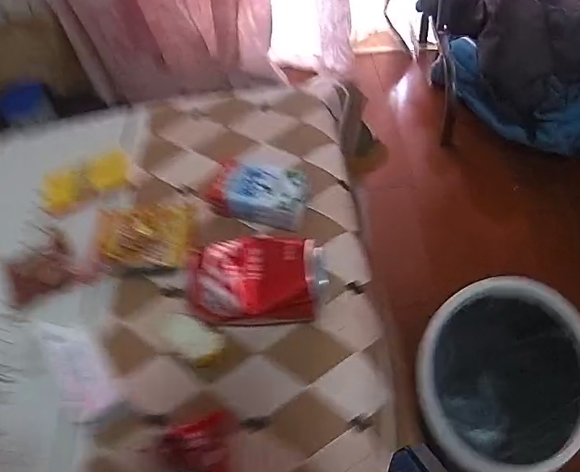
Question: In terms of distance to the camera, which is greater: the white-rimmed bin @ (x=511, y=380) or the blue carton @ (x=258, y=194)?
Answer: The white-rimmed bin

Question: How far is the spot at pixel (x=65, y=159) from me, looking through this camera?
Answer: 57.9 centimeters

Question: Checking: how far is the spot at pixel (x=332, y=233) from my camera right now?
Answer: 47.3 centimeters

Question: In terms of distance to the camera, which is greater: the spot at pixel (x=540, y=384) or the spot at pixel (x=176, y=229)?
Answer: The spot at pixel (x=540, y=384)

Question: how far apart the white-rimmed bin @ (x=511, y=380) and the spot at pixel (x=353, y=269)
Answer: 43.4 centimeters

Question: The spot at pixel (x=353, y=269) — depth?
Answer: 44.9 centimeters

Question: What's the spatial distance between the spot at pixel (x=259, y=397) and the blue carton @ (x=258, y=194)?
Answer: 18.5 centimeters

